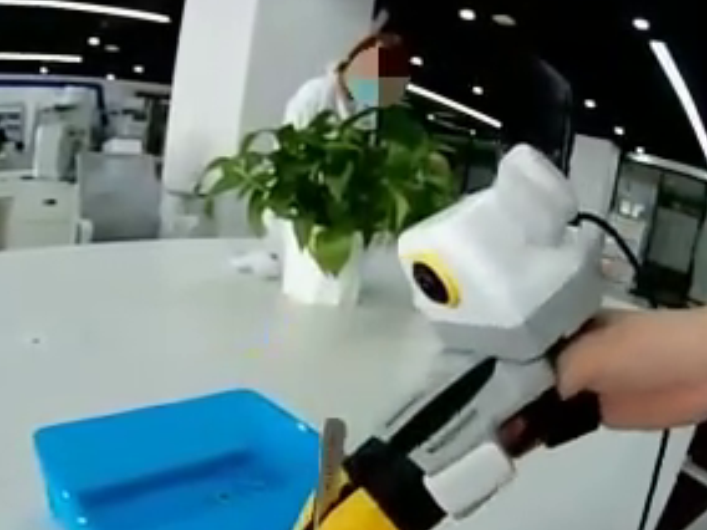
[request] What's the depth to point <429, 446> in mm? Roughly is fine.
[reply] It's 201 mm away.
[request] Is the tweezers seen at <329, 466> less than 400 mm out from the lens? True or false?
[reply] true
[request] Say the depth of the container seen at <173, 496>. Use mm. Roughly is fine.
[reply] That's 305 mm.
[request] Which is nearer in depth, the potted plant seen at <332, 195> or point <439, 404>?
[reply] That would be point <439, 404>.
[request] Camera-wise, point <327, 41> or point <118, 165>, which is closer?
[reply] That's point <118, 165>.
[request] From where this photo was taken, how far away is point <68, 225> in mm? Roughly is fine.
[reply] About 2495 mm from the camera.
[request] Work out whether point <90, 493> or point <695, 90> is the more distant one.
[reply] Point <695, 90> is more distant.
